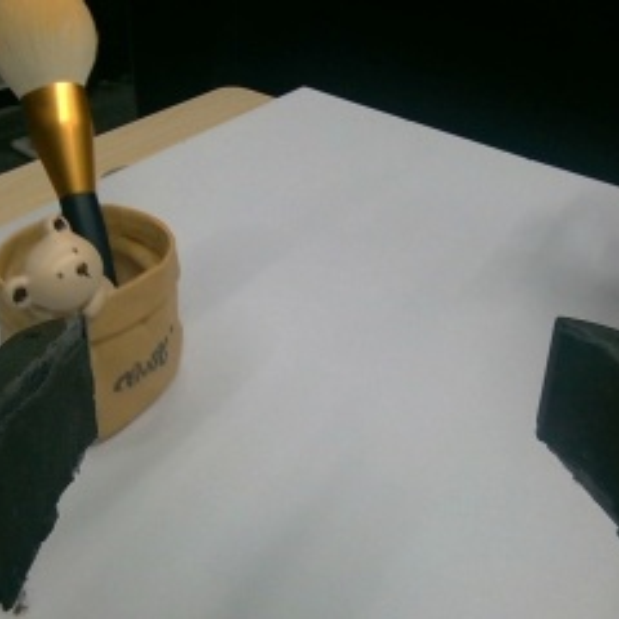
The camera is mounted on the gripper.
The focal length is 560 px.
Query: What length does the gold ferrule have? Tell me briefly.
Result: Estimated 4.4 cm.
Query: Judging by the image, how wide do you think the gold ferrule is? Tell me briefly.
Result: About 2.4 cm.
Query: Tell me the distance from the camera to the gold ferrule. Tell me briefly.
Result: The camera is 23.5 cm from the gold ferrule.
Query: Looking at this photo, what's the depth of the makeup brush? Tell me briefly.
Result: Somewhere near 22.8 cm.
